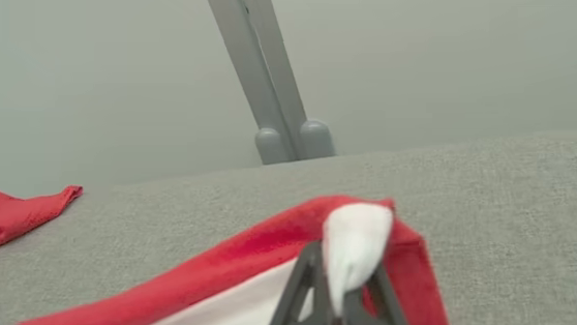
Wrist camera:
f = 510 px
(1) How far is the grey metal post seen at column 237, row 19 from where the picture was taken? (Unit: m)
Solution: 0.630 m.
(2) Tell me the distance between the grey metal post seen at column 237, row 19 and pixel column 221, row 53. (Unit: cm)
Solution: 5.1 cm.
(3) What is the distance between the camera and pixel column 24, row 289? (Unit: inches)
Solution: 13.1 in.
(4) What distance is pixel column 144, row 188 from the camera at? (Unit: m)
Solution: 0.427 m.
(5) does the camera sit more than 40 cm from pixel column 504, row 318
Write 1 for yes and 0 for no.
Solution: 0
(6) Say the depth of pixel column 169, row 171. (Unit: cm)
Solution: 79.0 cm.
